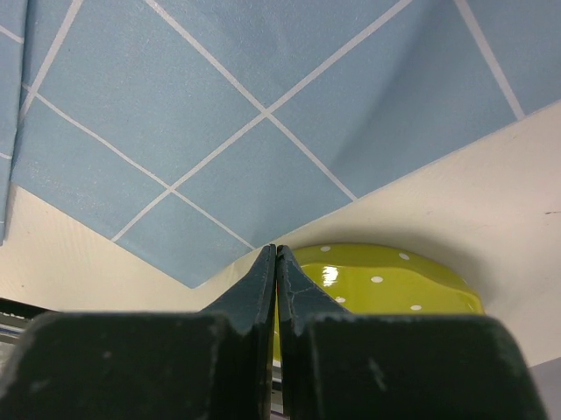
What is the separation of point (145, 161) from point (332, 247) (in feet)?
0.396

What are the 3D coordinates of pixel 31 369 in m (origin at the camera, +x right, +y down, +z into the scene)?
(-0.023, 0.015, 0.031)

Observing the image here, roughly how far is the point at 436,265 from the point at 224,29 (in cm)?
17.5

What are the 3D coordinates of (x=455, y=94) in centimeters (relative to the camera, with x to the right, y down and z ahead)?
(7.1, -4.7, 13.7)

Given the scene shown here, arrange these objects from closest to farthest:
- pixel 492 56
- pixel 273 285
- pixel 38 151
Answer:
1. pixel 273 285
2. pixel 492 56
3. pixel 38 151

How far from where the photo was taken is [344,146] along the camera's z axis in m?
0.164

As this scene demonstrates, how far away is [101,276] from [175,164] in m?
0.176

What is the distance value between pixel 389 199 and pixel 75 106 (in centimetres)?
16.7

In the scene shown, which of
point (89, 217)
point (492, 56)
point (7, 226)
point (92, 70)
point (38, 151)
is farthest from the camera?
point (7, 226)

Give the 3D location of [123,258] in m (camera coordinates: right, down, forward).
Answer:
(-0.126, 0.038, 0.273)

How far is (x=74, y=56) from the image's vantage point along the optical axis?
0.484 feet

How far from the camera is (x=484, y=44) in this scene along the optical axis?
4.81 inches

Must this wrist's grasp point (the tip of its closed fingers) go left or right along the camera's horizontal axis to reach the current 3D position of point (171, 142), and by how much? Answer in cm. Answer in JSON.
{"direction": "left", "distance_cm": 5.4}

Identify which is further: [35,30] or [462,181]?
[462,181]

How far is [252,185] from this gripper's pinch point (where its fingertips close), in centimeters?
5.4

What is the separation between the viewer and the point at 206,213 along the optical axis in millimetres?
215

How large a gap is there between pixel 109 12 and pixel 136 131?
0.185 feet

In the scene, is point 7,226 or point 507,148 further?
point 7,226

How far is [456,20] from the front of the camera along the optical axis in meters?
0.118

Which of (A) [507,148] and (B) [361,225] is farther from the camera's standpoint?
(B) [361,225]

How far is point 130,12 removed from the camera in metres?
0.131

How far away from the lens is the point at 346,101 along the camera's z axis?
0.146m

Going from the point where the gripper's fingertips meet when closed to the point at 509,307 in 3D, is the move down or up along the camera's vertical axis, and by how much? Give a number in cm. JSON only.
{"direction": "down", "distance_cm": 5.4}

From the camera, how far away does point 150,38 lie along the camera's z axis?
0.137 m

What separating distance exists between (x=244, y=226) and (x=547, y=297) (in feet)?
0.694

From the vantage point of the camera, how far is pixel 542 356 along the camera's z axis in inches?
11.83

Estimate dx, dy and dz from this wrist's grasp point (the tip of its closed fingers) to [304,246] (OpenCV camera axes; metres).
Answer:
(0.018, 0.006, 0.077)
